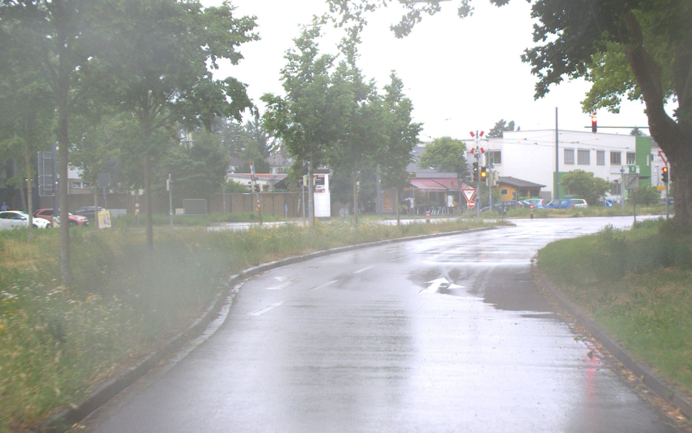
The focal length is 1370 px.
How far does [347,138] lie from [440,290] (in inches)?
798

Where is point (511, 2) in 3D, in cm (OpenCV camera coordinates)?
(273, -352, 2257)

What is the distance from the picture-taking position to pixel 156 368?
39.3 feet

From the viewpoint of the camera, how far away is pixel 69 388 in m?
8.54

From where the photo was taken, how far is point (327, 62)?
4297 centimetres

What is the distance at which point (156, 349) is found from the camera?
1269 cm

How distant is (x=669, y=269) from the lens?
887 inches

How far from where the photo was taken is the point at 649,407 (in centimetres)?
1021

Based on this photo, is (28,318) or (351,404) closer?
(351,404)

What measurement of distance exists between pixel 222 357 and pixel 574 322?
6260 mm

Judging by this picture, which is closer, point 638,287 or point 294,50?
point 638,287

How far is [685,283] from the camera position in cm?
2012

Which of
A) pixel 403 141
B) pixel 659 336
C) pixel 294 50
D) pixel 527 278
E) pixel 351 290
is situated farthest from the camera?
pixel 403 141

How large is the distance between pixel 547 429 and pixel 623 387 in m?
2.41

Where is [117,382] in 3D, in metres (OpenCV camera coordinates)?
(-1.70, 1.22, 10.14)

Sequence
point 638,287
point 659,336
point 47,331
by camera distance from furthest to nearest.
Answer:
1. point 638,287
2. point 659,336
3. point 47,331

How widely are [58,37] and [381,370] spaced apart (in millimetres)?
6130

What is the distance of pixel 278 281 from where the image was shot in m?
25.6

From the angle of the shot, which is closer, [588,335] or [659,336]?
[659,336]

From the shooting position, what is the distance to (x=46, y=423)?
8.34 meters

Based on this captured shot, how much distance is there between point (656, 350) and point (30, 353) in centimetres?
609

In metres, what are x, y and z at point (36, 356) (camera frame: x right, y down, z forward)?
(-2.20, 0.98, 9.70)

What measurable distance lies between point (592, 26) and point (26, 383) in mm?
18274
